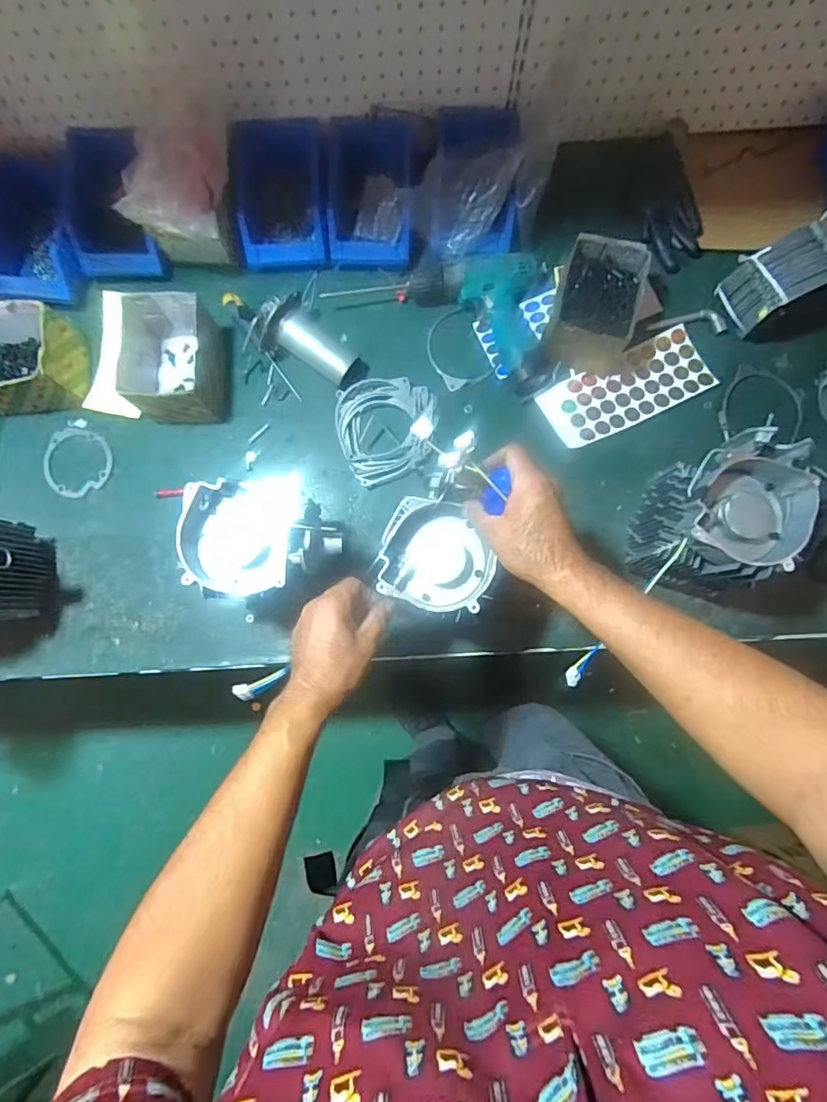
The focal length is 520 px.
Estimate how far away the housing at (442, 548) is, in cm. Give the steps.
Edges: (373, 564), (497, 563)
Real span ≈ 12.9 cm
Apparent span = √((497 − 373)² + (564 − 563)²) = 124 px
Depth = focal length × real span ÷ apparent span = 520 × 12.9 ÷ 124 = 54.1 cm
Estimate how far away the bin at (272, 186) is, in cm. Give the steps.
Edges: (275, 120), (280, 271)
Real span ≈ 21.3 cm
Apparent span = √((280 − 275)² + (271 − 120)²) = 151 px
Depth = focal length × real span ÷ apparent span = 520 × 21.3 ÷ 151 = 73.4 cm
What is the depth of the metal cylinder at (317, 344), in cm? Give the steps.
Edges: (262, 305), (349, 387)
Real span ≈ 16.8 cm
Apparent span = √((349 − 262)² + (387 − 305)²) = 120 px
Depth = focal length × real span ÷ apparent span = 520 × 16.8 ÷ 120 = 72.8 cm
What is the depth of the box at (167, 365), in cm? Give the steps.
Edges: (173, 291), (173, 424)
Real span ≈ 18.6 cm
Apparent span = 424 − 291 = 133 px
Depth = focal length × real span ÷ apparent span = 520 × 18.6 ÷ 133 = 72.7 cm
